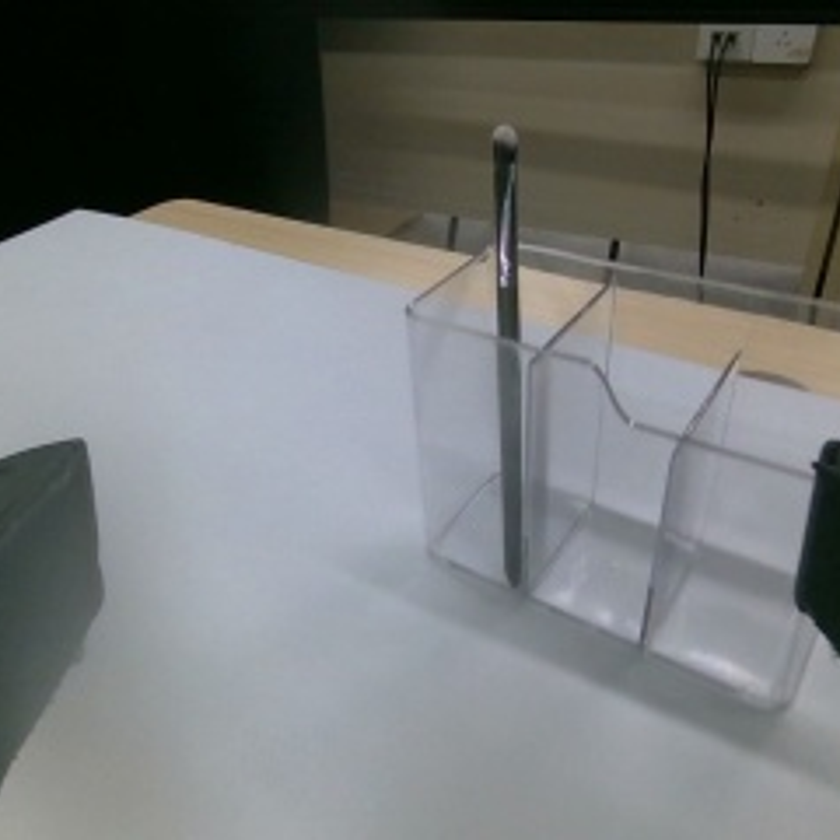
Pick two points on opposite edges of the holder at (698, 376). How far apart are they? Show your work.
Real size ≈ 11.1 cm
Edges: (561, 611), (682, 279)
Size in the image = sqrt((682 - 561)^2 + (611 - 279)^2) = 353 px
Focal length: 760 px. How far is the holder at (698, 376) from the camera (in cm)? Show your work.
Distance = focal length * real size / size in the image = 760 * 11.1 / 353 = 23.9 cm
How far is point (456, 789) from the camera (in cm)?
20.8
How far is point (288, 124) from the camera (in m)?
1.307
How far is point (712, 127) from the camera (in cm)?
126.4
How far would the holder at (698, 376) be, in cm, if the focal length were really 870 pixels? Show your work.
Distance = focal length * real size / size in the image = 870 * 11.1 / 353 = 27.4 cm
